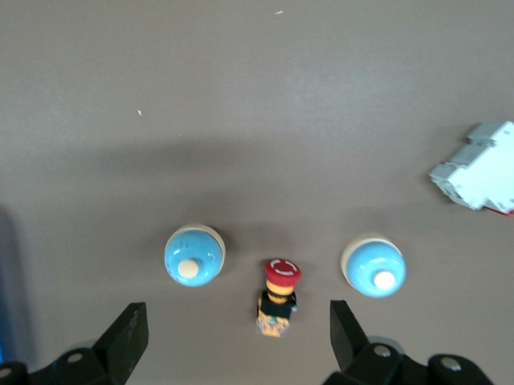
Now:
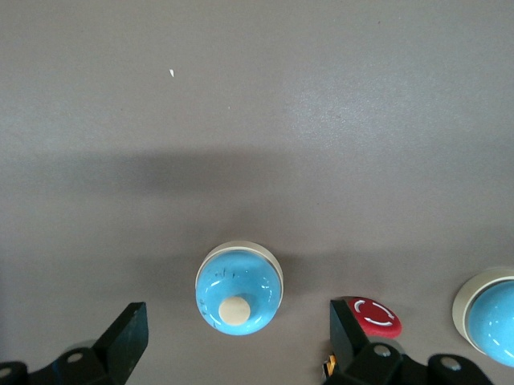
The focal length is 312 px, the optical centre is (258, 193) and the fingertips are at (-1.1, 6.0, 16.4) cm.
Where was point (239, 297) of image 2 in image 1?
[191, 259]
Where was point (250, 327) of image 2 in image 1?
[200, 280]
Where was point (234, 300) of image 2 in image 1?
[187, 261]
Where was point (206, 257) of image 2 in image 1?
[172, 236]
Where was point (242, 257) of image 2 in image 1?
[194, 235]
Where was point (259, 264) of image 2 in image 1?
[205, 239]
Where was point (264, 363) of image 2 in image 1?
[216, 307]
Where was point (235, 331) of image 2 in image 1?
[190, 282]
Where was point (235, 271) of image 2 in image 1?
[188, 243]
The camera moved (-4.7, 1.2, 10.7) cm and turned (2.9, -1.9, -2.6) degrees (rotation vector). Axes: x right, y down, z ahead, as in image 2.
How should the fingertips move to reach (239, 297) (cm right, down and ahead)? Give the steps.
Same point in image 1: (191, 259)
Lens distortion: small
With the camera's turn undone = (191, 259) rotated by (-2.9, 1.9, 2.6) degrees = (198, 272)
Parallax in x = 198 − 239 = -41 px
Pixels from centre = 198 − 258 = -60 px
Depth = (focal length × move right − pixels from centre × move ahead) ÷ parallax = (312 × (-4.7) − (-60) × 10.7) ÷ (-41) = (-1466.4 − (-642)) ÷ (-41) = -824.4 ÷ (-41) = 20.1 cm
Right of the camera = (x − centre x) × depth ÷ focal length = (239 − 258) × 20.1 ÷ 312 = -1.2 cm
Down from the camera = (y − centre y) × depth ÷ focal length = (297 − 193) × 20.1 ÷ 312 = 6.7 cm
Offset = (right, down, depth) − fingertips = (-1.2, 6.7, 20.1) − (-1.1, 6.0, 16.4) = (-0.1, 0.7, 3.7) cm
Is that point where the fingertips would close? no
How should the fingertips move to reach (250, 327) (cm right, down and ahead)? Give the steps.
Same point in image 1: (200, 280)
Lens distortion: small
With the camera's turn undone = (200, 280) rotated by (-2.9, 1.9, 2.6) degrees = (206, 294)
Parallax in x = 206 − 250 = -44 px
Pixels from centre = 206 − 258 = -52 px
Depth = (focal length × move right − pixels from centre × move ahead) ÷ parallax = (312 × (-4.7) − (-52) × 10.7) ÷ (-44) = (-1466.4 − (-556.4)) ÷ (-44) = -910 ÷ (-44) = 20.7 cm
Right of the camera = (x − centre x) × depth ÷ focal length = (250 − 258) × 20.7 ÷ 312 = -0.5 cm
Down from the camera = (y − centre y) × depth ÷ focal length = (327 − 193) × 20.7 ÷ 312 = 8.9 cm
Offset = (right, down, depth) − fingertips = (-0.5, 8.9, 20.7) − (-1.1, 6.0, 16.4) = (0.6, 2.9, 4.3) cm
Is that point where the fingertips would close? no
